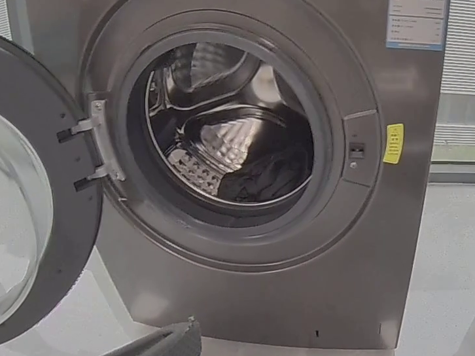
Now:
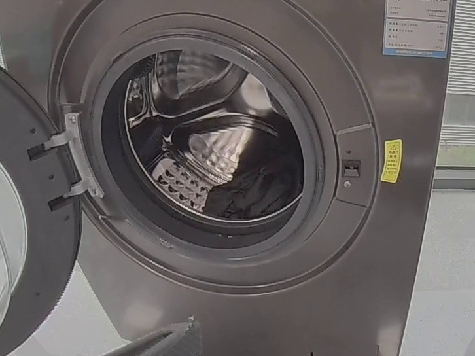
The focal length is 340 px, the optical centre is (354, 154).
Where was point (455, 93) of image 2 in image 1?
[456, 94]
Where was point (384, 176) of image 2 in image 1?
[386, 157]
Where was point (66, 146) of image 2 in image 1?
[91, 132]
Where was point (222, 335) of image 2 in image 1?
[232, 314]
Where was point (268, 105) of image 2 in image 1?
[277, 98]
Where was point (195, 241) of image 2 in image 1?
[210, 221]
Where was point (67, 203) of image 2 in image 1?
[91, 185]
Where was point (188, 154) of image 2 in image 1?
[199, 145]
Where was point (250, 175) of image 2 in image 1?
[260, 162]
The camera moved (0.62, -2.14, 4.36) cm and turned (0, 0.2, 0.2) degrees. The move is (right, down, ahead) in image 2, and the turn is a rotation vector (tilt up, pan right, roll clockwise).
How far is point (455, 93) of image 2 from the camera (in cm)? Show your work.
Same point in image 1: (456, 94)
Lens distortion: small
Without the rotation = (456, 94) rotated by (0, -0.2, -0.2) degrees = (454, 94)
Shift in x = 454 − 455 = -1 px, too small to triangulate
Depth ≈ 117.3 cm
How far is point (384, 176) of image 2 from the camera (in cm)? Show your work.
Same point in image 1: (386, 157)
Lens distortion: small
Without the rotation = (386, 157) rotated by (0, -0.2, -0.2) degrees = (385, 157)
Shift in y = 157 − 176 = -19 px
Pixels from centre = 157 − 154 = 3 px
Depth = (focal length × move down − pixels from centre × move ahead) / shift = (340 × (-2.14) − 3 × 4.36) / (-19) = (-727.6 − 13.08) / (-19) = -740.68 / (-19) = 39.0 cm
